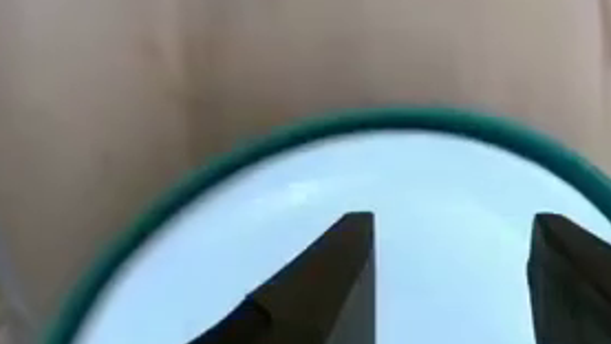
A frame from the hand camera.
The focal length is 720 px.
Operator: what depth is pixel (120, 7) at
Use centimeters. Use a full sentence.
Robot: From where the picture was taken, pixel (120, 7) is about 24.5 cm away.
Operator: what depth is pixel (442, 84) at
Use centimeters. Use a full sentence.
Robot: From where the picture was taken, pixel (442, 84) is about 27.3 cm away.
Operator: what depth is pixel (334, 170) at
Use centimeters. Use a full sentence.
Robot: From where the picture was taken, pixel (334, 170) is about 23.5 cm away.
